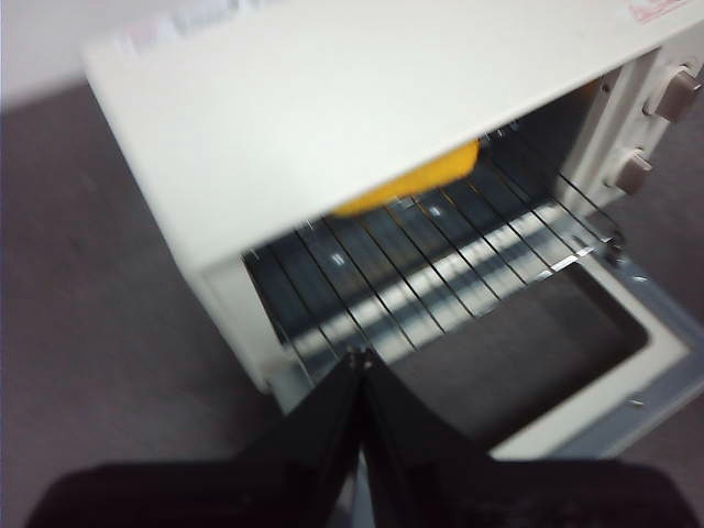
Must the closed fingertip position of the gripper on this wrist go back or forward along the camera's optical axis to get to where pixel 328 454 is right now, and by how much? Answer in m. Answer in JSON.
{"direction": "back", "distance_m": 0.042}

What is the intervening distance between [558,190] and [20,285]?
18.44 inches

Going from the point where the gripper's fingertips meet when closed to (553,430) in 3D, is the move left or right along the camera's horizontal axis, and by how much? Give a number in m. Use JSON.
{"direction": "right", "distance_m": 0.127}

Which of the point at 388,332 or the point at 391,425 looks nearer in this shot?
the point at 391,425

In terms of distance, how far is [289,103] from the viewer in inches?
10.90

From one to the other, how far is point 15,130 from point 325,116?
48.3 centimetres

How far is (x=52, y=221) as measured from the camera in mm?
488

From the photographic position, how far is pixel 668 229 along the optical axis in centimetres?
45.0

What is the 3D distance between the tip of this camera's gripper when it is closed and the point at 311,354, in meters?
0.260

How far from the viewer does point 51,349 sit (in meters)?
0.411

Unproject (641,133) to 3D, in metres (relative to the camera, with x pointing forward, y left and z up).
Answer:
(0.355, -0.199, 0.093)

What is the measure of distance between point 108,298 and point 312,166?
28.0 cm

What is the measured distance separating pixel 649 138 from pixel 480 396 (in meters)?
0.226

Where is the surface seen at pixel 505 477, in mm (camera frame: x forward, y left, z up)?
(54, -16, -23)

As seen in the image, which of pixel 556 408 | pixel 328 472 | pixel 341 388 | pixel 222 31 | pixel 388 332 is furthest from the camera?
pixel 388 332

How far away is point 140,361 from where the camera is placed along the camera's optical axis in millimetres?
402

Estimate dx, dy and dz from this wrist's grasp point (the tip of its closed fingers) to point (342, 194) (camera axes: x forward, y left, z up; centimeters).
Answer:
(11.8, 1.0, 6.4)

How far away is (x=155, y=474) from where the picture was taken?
0.056 meters

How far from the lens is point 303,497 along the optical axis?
65mm

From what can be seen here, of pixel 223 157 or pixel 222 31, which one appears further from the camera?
pixel 222 31

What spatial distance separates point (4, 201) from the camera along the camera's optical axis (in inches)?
19.94

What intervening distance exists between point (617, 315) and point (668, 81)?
18.0 centimetres

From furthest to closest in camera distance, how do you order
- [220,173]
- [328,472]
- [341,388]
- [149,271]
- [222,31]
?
[149,271] → [222,31] → [220,173] → [341,388] → [328,472]

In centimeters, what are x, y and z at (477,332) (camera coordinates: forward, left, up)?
(40.0, -9.4, -5.5)

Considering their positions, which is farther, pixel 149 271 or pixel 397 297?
pixel 149 271

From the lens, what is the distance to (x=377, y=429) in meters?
0.095

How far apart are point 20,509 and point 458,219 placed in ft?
1.274
